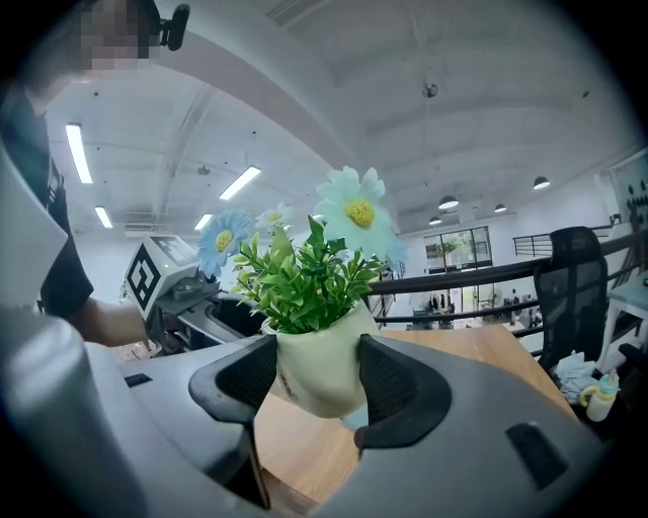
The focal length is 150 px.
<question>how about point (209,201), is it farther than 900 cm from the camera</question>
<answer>no</answer>
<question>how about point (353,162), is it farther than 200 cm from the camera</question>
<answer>no</answer>
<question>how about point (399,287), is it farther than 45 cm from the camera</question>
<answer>yes</answer>
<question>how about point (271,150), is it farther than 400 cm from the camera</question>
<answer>no</answer>
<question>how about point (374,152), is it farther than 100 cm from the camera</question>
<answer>yes</answer>
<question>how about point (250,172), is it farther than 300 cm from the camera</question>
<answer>no</answer>
